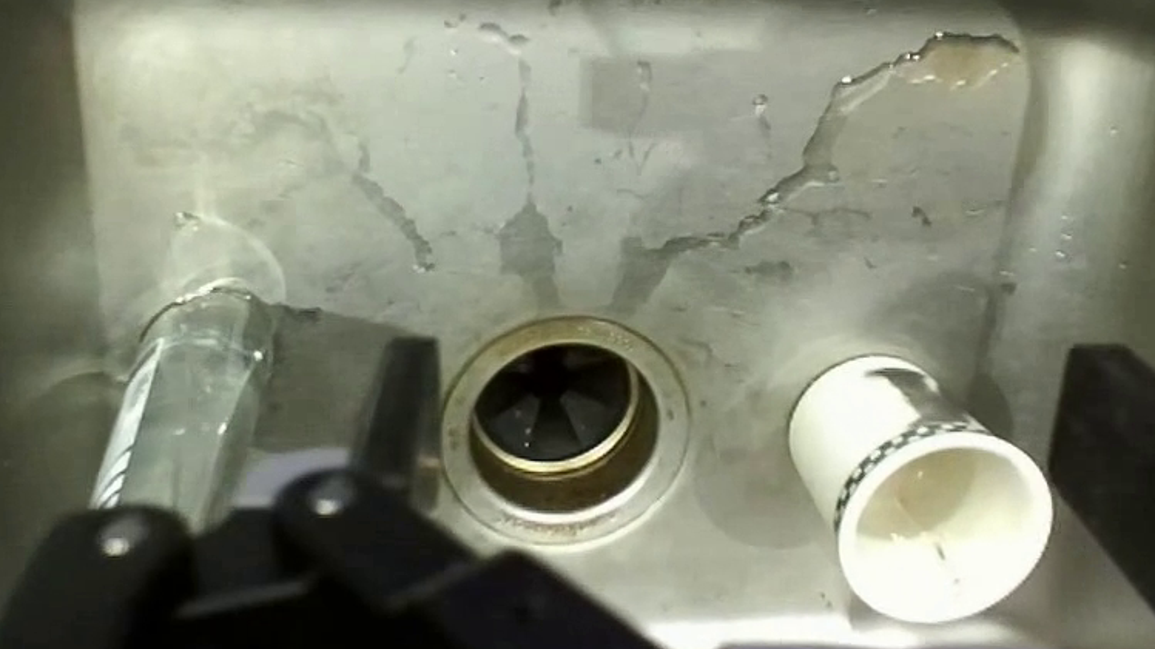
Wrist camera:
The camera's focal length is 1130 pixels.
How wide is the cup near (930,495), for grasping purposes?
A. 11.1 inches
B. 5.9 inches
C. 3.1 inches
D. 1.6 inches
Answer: C. 3.1 inches
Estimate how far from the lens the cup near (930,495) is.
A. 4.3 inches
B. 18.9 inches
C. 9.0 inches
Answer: B. 18.9 inches
